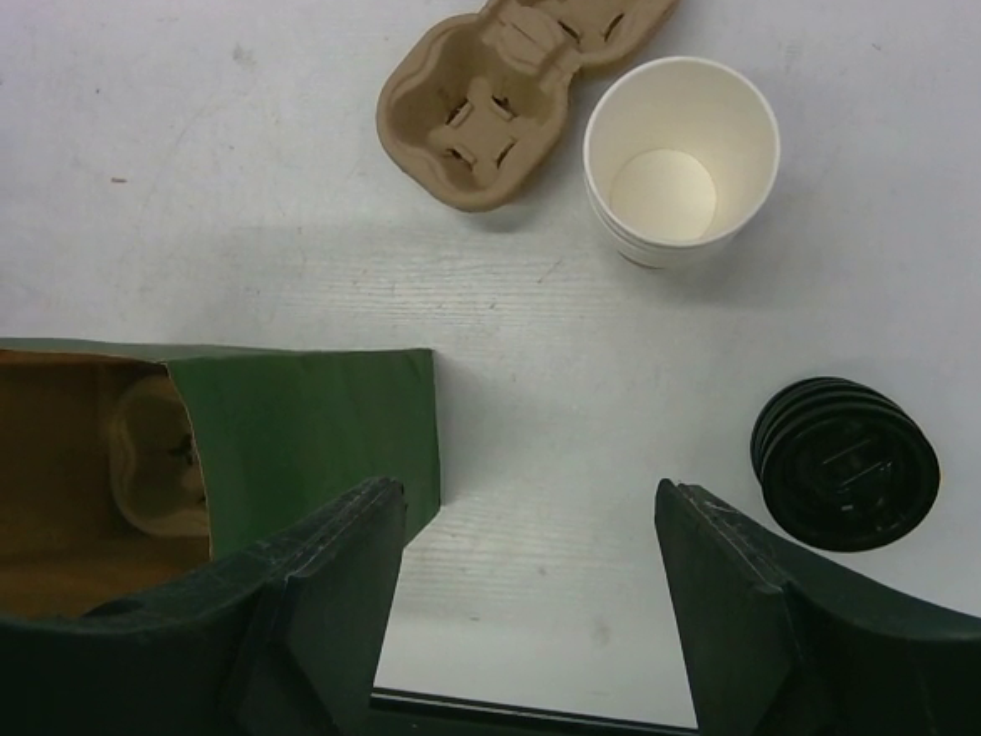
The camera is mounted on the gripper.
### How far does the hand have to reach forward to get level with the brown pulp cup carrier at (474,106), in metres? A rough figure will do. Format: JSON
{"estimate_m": 0.33}

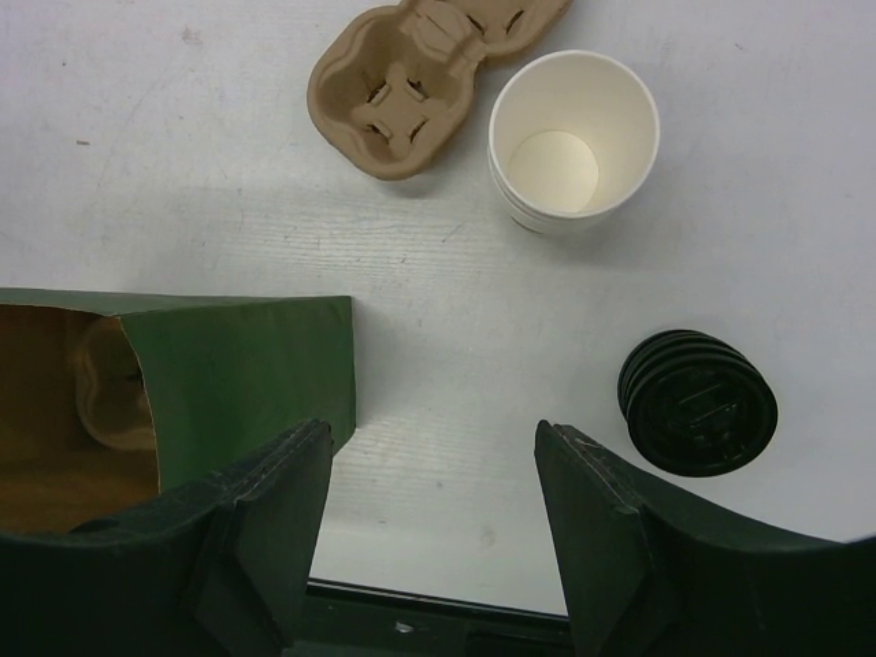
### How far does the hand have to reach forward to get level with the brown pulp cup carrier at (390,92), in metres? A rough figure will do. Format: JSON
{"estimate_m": 0.32}

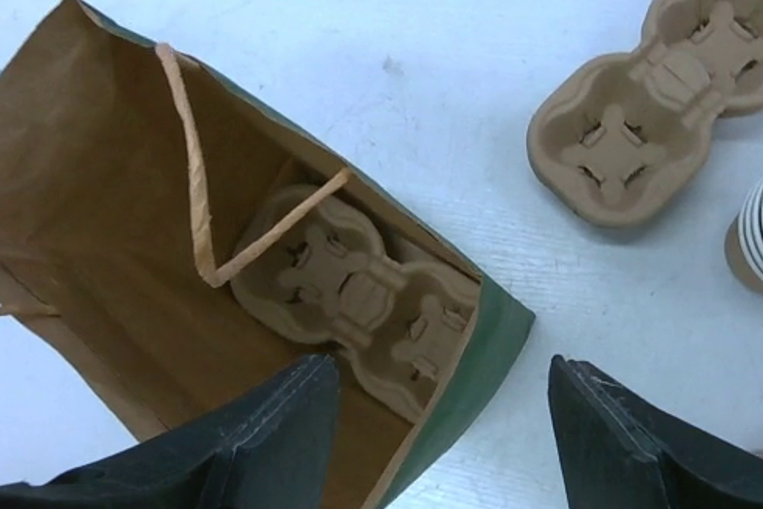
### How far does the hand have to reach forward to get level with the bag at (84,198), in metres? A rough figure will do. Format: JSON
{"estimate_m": 0.13}

